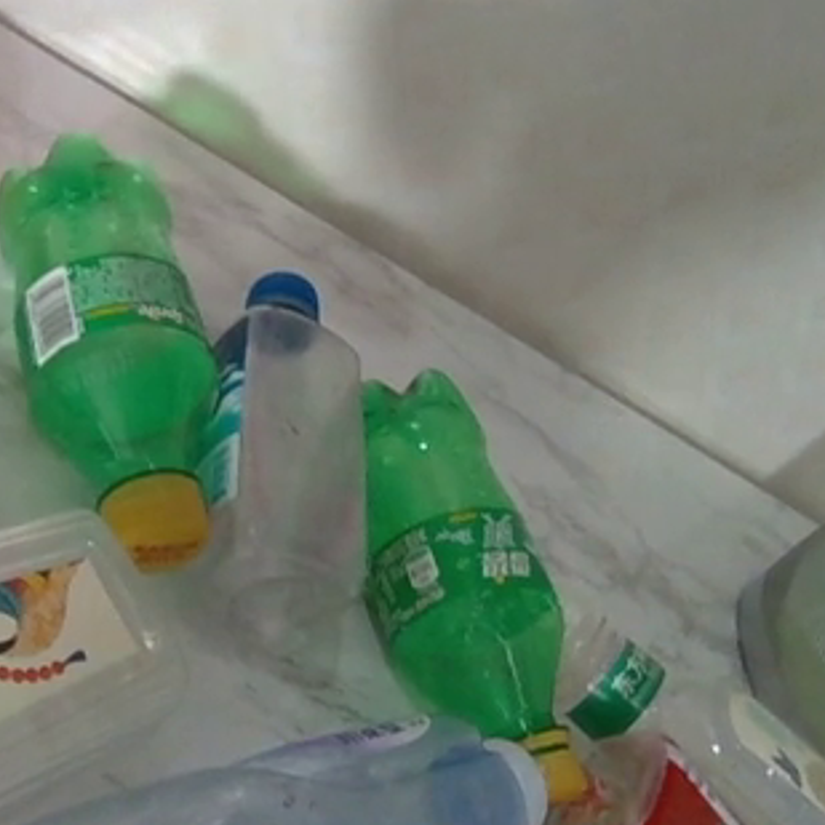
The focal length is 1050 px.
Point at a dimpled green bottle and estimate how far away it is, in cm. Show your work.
Pixel: (465, 607)
Edge pixels: (380, 632), (539, 561)
Size in pixels = √((539 − 380)² + (632 − 561)²) = 174 px
True size ≈ 6.0 cm
Distance from the camera = focal length × true size ÷ size in pixels = 1050 × 6.0 ÷ 174 = 36.2 cm
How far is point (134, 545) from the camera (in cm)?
30.0
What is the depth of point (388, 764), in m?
0.28
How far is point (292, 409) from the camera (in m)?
0.35
